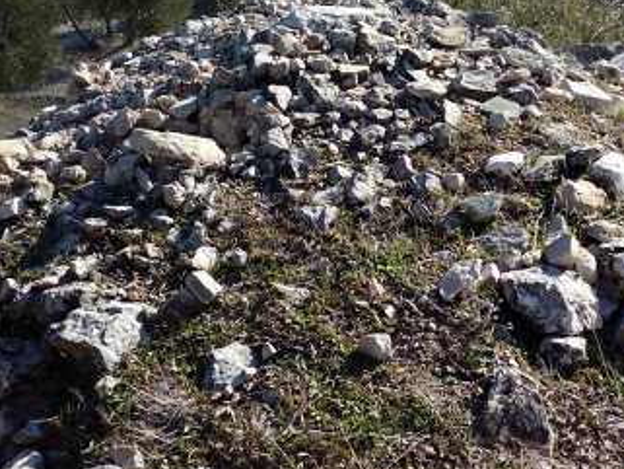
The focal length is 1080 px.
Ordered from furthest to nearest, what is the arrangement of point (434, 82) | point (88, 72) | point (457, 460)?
point (88, 72)
point (434, 82)
point (457, 460)

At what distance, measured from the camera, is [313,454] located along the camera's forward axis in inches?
150

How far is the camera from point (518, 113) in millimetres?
5412

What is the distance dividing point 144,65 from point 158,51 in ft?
0.75

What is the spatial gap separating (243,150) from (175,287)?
934mm

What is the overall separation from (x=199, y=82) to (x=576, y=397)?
272 cm

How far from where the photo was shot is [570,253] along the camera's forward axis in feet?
14.4

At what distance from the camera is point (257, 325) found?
4326 mm

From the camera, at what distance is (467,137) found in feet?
17.2

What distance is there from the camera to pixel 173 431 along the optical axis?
3952 mm

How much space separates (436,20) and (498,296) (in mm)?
2801

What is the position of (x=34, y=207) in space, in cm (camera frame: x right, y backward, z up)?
(-134, -523, 14)

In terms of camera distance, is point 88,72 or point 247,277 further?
point 88,72

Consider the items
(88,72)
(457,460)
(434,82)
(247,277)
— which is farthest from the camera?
(88,72)

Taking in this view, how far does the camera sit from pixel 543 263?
14.7ft

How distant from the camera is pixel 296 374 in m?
4.12

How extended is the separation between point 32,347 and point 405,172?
1.82 metres

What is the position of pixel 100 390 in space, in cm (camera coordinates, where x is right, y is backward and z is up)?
(-79, -409, -58)

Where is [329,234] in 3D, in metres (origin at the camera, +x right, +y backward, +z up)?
(0.08, -4.70, 0.00)

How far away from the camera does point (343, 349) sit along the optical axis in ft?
13.7

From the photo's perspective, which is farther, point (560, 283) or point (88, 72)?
point (88, 72)

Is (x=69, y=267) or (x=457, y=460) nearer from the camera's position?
(x=457, y=460)

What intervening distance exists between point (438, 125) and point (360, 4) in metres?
2.15
